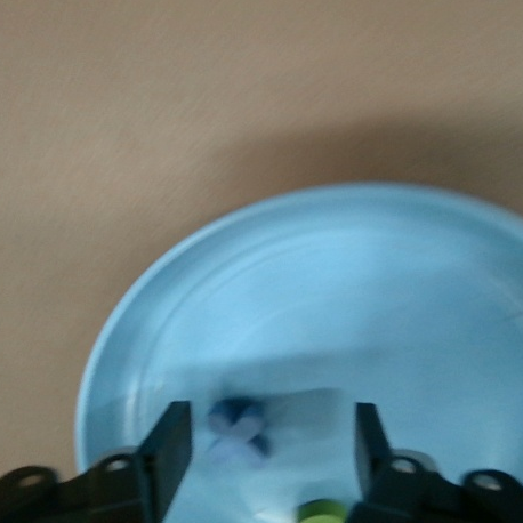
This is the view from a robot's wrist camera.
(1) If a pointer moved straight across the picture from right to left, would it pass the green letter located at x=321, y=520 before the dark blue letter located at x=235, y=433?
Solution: yes
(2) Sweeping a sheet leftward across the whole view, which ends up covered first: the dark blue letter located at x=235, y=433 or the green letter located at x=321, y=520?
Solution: the green letter
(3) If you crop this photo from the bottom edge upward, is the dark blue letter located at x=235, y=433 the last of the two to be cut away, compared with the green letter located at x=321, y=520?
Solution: yes
